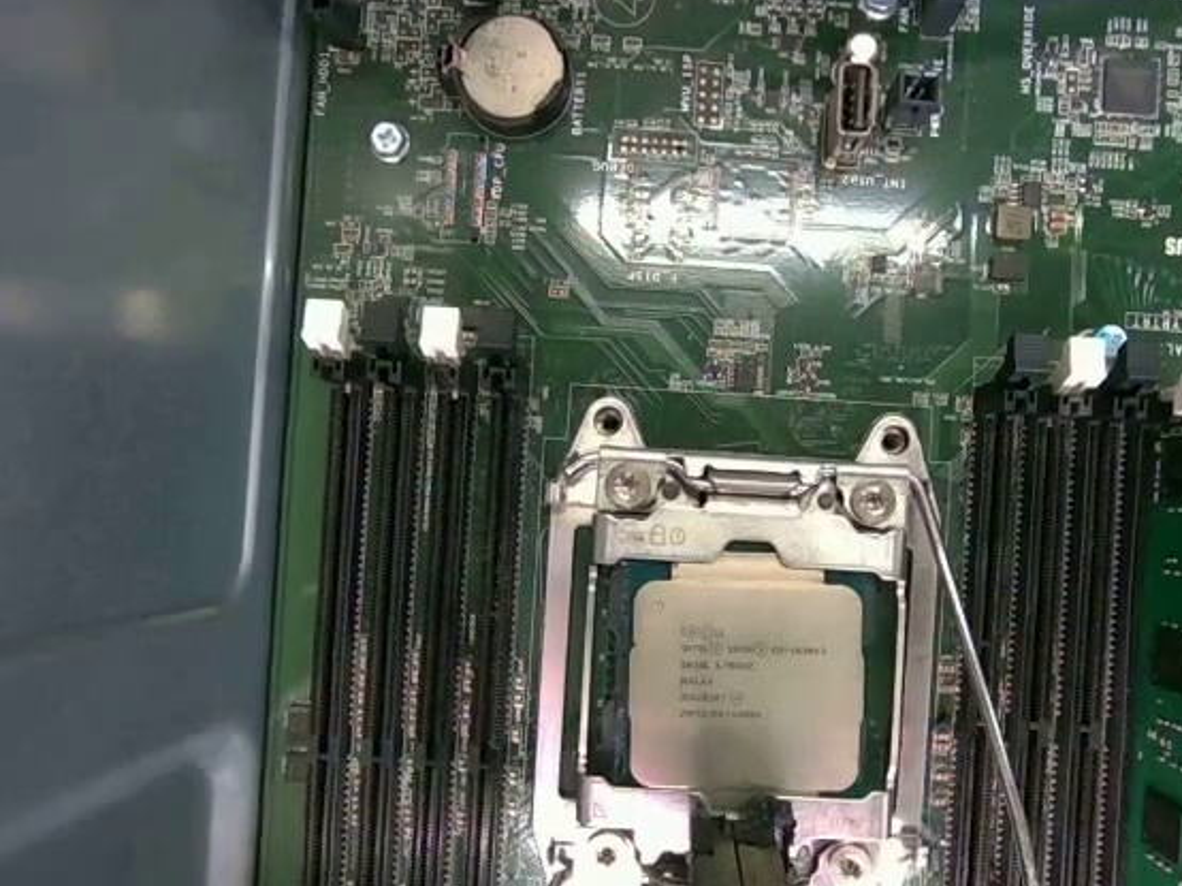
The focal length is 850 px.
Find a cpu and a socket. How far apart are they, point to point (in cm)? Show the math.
Cpu: pixel (743, 677), depth ≈ 15.7 cm
Socket: pixel (562, 624), depth ≈ 16.3 cm
Offset in the image plane ≈ 3.6 cm
Depth offset = 16.3 − 15.7 = 0.6 cm
Total distance = √(offset in the image plane² + depth offset²) = √(3.6² + 0.6²) = 3.6 cm
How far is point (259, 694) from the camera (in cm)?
16.2
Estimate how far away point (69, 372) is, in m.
0.11
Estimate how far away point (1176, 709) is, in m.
0.15
